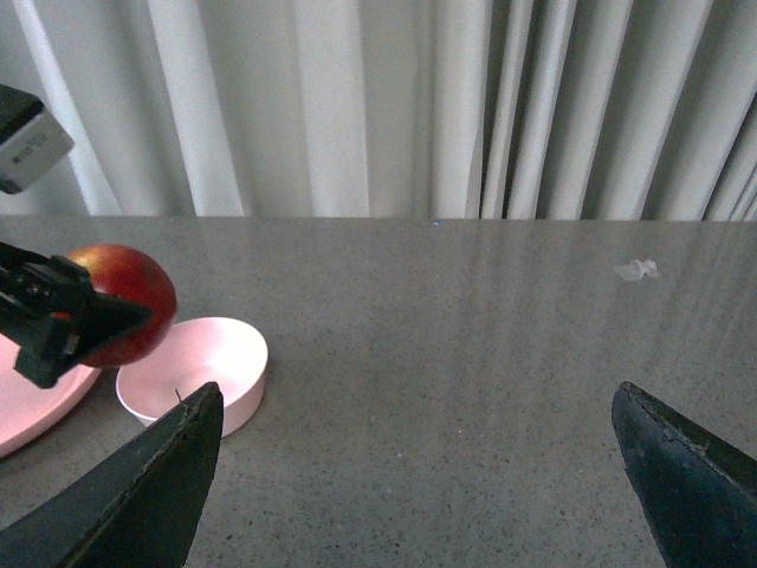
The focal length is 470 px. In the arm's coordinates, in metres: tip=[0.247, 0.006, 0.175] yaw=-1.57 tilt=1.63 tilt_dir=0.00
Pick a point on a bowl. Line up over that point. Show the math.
Bowl: pixel (208, 368)
Going straight down, the gripper lands: below the image
Offset right in the image ≈ -0.172 m
Offset up in the image ≈ 0.276 m
Image right, in the arm's axes = (cos(yaw), sin(yaw)) = (cos(-1.57), sin(-1.57)) = (0.001, -1.000)
Image up, in the arm's axes = (-sin(yaw), cos(yaw)) = (1.000, 0.001)
Move = offset right × image right + offset up × image up = -0.172 × (0.001, -1.000) + 0.276 × (1.000, 0.001) = (0.276, 0.172) m
Goal = tip + move = (0.247, 0.006) + (0.276, 0.172) = (0.523, 0.178) m
Length of the move = √(0.276² + 0.172²) = 0.325 m
Lined up to begin with (within 0.02 m)? 0.325 ≥ 0.02, so no
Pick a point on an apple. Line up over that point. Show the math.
Apple: pixel (147, 283)
Going straight down, the gripper lands: below the image
Offset right in the image ≈ -0.163 m
Offset up in the image ≈ 0.198 m
Image right, in the arm's axes = (cos(yaw), sin(yaw)) = (cos(-1.57), sin(-1.57)) = (0.001, -1.000)
Image up, in the arm's axes = (-sin(yaw), cos(yaw)) = (1.000, 0.001)
Move = offset right × image right + offset up × image up = -0.163 × (0.001, -1.000) + 0.198 × (1.000, 0.001) = (0.198, 0.163) m
Goal = tip + move = (0.247, 0.006) + (0.198, 0.163) = (0.445, 0.169) m
Length of the move = √(0.198² + 0.163²) = 0.256 m
Lined up to begin with (within 0.02 m)? 0.256 ≥ 0.02, so no
